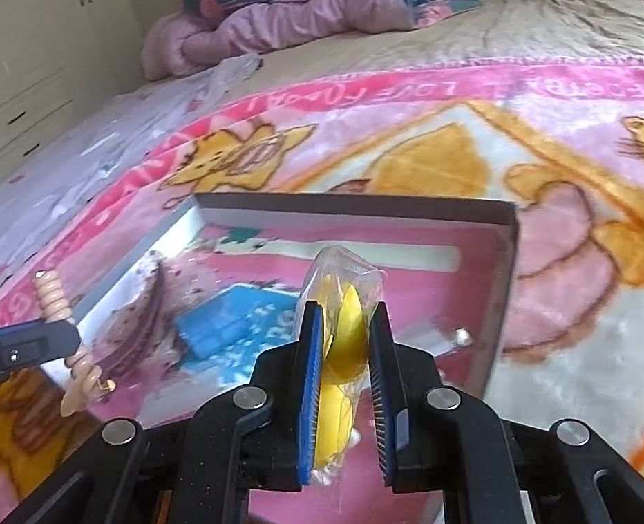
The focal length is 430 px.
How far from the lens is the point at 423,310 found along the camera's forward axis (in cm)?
26.0

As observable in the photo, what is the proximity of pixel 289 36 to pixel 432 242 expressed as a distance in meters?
1.158

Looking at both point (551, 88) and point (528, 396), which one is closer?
point (528, 396)

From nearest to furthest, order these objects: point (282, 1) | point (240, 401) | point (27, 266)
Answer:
point (240, 401) < point (27, 266) < point (282, 1)

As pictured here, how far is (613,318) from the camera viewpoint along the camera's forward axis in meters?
0.202

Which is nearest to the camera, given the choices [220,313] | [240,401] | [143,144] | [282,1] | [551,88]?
[240,401]

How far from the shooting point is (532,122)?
1.328 feet

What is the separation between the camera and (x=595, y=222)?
0.265m

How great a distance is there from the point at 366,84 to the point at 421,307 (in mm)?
479

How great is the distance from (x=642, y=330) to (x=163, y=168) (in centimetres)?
61.0

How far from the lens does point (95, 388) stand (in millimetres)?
203

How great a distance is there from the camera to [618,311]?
0.204 meters

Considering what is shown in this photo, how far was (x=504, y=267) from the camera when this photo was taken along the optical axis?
25.0 cm

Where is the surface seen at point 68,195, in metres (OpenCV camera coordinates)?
(-0.449, -0.103, 0.645)

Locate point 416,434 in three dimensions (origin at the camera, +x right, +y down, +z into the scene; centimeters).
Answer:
(1.7, 3.2, 7.3)

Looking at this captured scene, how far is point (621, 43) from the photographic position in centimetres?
55.7

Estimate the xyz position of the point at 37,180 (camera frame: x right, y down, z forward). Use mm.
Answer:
(-721, -180, 883)

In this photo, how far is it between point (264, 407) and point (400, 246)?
0.247 m

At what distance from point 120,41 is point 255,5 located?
67.87 inches

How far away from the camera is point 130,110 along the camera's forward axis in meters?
1.146

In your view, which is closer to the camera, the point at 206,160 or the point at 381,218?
the point at 381,218

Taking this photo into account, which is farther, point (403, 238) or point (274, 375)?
point (403, 238)

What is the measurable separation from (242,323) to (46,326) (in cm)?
13.2
